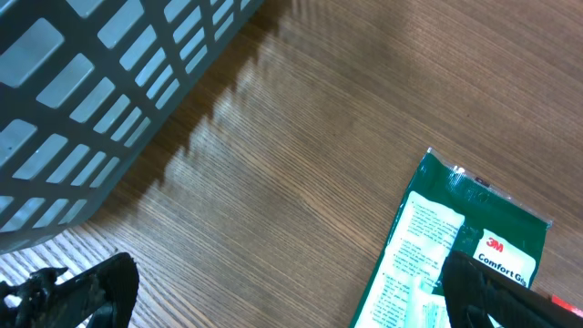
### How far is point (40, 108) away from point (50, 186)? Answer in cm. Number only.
5.7

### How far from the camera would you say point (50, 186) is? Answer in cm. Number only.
16.5

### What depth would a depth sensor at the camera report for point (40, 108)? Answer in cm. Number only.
12.9

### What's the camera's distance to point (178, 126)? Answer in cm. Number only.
27.7

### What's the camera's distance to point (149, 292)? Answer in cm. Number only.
24.6

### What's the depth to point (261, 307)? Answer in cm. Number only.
24.9

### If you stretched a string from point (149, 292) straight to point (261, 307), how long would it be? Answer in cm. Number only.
9.5

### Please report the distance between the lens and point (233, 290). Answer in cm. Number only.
25.0

